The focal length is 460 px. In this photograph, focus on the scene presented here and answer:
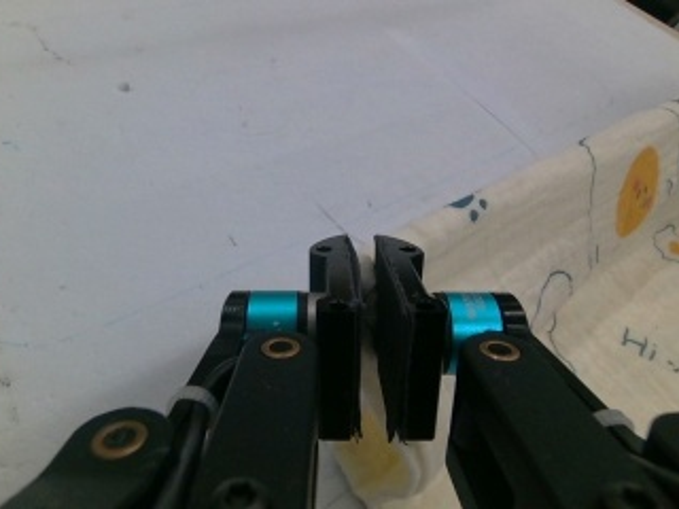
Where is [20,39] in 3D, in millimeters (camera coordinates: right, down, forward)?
(-154, -104, 213)

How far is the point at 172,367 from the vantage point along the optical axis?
13.9 cm

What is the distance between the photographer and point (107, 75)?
21.3 centimetres

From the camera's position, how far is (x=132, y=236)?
0.163m

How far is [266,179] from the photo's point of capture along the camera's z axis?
7.84 inches

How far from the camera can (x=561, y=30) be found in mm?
402

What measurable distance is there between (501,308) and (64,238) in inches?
5.73

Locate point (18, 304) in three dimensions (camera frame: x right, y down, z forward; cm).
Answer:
(-10.0, 1.6, 13.7)

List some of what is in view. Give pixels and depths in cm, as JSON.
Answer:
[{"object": "cloth", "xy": [607, 264], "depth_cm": 21.3}]

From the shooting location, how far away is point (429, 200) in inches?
8.64

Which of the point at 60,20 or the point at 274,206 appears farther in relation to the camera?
the point at 60,20

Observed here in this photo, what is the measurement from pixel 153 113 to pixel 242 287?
10.1 centimetres

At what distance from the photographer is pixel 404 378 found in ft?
0.260

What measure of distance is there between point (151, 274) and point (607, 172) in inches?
7.28

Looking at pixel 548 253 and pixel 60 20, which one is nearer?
pixel 548 253

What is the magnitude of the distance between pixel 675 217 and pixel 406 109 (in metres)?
0.153

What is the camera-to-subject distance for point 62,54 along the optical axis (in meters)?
0.214
